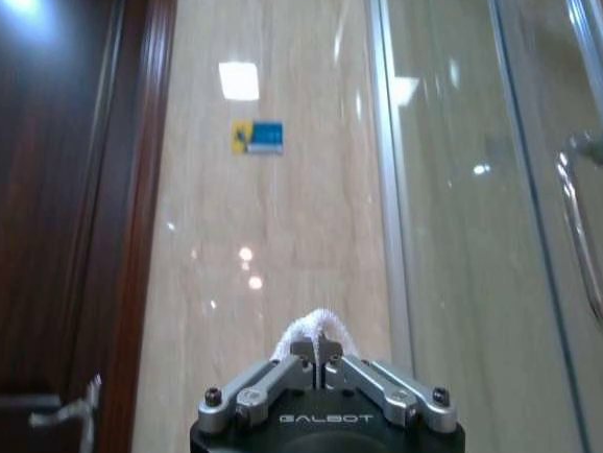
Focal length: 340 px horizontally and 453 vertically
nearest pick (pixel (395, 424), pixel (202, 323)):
pixel (395, 424)
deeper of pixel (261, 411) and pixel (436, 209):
pixel (436, 209)
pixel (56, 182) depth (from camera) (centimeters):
85.3
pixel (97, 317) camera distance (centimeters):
76.5
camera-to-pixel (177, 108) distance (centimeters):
81.8
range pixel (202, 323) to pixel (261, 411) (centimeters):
59.0
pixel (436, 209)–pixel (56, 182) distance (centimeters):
91.8
